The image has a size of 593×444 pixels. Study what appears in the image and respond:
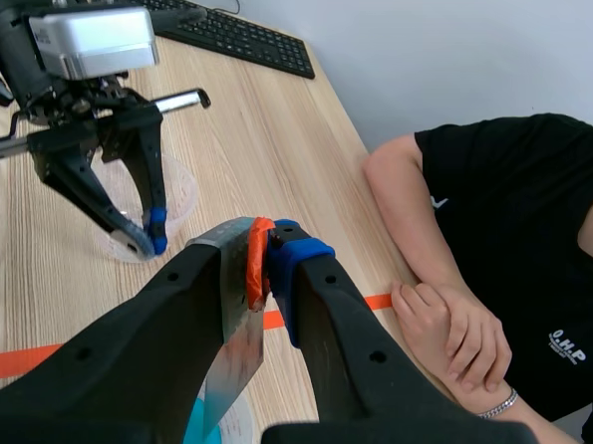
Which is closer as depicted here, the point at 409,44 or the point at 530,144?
the point at 530,144

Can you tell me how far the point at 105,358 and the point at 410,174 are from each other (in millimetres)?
607

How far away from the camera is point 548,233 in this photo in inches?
21.46

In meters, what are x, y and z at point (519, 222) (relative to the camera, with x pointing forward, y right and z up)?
(0.569, 0.331, -0.001)

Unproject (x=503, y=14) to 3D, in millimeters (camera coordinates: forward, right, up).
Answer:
(717, 387, 388)

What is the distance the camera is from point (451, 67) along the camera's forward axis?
2.637 ft

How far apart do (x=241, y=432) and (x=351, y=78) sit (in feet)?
2.642

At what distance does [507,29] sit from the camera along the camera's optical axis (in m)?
0.726

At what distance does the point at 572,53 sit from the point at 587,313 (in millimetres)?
485

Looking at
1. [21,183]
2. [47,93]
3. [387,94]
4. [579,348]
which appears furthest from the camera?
[387,94]

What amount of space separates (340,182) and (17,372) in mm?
491

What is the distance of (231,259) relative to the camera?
0.366ft

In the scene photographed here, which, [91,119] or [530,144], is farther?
[530,144]

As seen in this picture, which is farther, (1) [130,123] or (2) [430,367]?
(2) [430,367]

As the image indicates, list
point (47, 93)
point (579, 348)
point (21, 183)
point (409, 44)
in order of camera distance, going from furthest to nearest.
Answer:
1. point (409, 44)
2. point (579, 348)
3. point (21, 183)
4. point (47, 93)

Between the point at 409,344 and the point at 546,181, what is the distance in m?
0.308

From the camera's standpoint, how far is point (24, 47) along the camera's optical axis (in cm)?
21.6

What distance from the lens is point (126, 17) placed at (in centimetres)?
16.9

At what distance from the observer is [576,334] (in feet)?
1.743

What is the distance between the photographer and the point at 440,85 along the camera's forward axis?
0.833 meters

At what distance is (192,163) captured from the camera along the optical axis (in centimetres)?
52.2

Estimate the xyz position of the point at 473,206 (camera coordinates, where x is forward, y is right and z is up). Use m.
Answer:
(0.620, 0.285, 0.025)

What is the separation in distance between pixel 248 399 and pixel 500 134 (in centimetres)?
51.1
